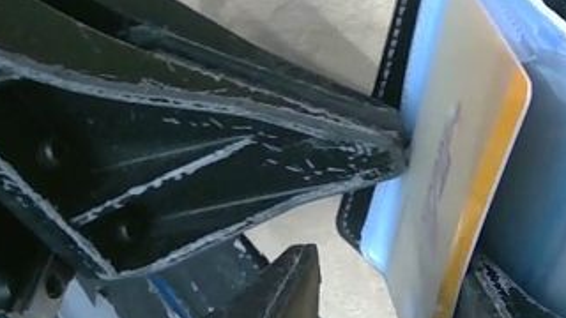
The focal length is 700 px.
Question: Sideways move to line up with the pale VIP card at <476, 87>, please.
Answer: right 2cm

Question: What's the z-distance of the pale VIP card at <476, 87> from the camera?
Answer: 13cm

